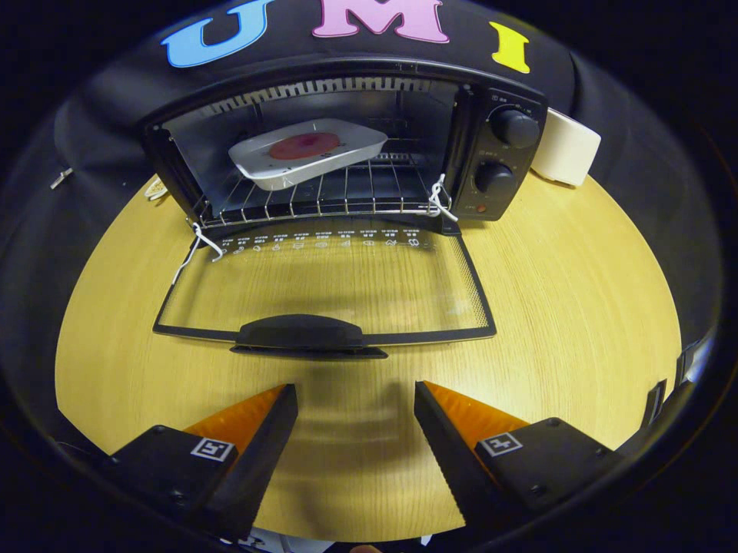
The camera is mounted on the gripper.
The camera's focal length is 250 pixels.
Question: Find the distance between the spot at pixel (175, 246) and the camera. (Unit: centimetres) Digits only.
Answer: 26.3

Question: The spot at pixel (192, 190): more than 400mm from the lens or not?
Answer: No

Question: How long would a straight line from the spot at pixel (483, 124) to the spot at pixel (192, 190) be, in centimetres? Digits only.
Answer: 25.7

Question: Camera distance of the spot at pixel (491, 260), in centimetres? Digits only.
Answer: 23.9

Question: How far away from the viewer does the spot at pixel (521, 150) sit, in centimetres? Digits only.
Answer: 15.7

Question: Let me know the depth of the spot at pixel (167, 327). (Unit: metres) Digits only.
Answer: 0.154

